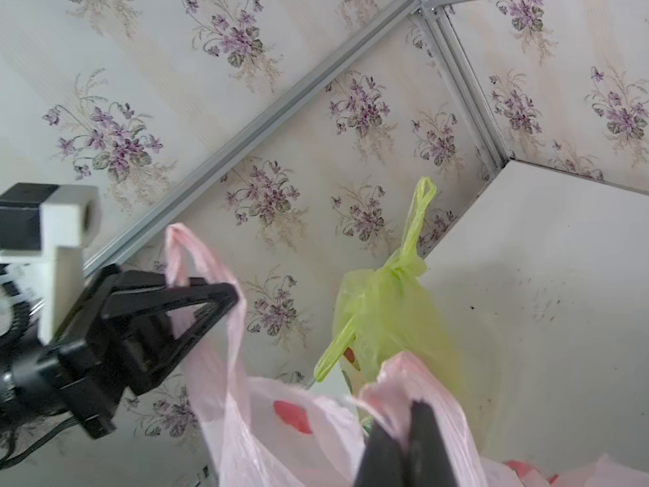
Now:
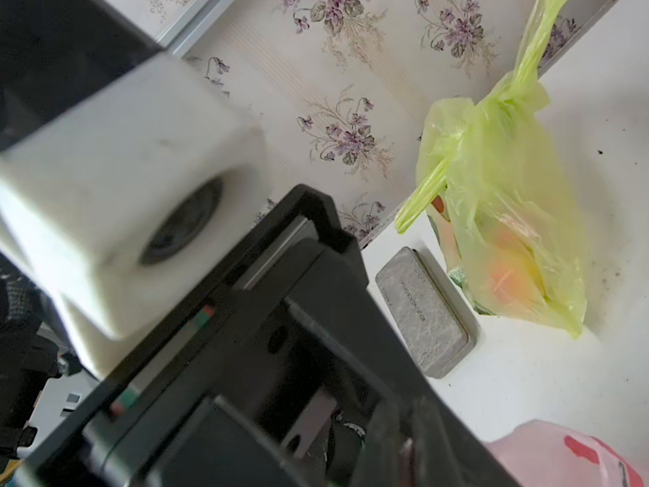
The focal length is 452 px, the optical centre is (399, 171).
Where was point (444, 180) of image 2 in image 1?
[353, 333]
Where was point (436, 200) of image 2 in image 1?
[346, 351]
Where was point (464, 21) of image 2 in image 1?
[369, 214]
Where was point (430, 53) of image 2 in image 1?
[342, 238]
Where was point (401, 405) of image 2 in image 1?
moved
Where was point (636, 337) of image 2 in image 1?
[505, 449]
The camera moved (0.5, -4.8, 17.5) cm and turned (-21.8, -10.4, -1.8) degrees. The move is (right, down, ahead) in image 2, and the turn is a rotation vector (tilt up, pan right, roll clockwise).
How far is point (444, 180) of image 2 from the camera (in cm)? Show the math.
Match in image 1: (353, 333)
Lens distortion: small, but non-square pixels can throw off triangulation
Depth ≈ 46.8 cm
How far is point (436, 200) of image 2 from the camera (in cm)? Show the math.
Match in image 1: (346, 351)
Lens distortion: small, but non-square pixels can throw off triangulation
Depth ≈ 51.6 cm
